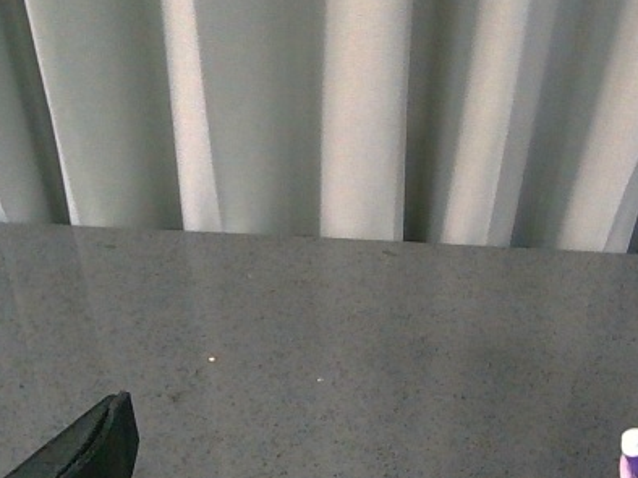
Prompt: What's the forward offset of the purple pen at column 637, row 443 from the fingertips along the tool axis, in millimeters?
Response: 135 millimeters

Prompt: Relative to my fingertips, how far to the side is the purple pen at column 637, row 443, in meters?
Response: right 0.130 meters

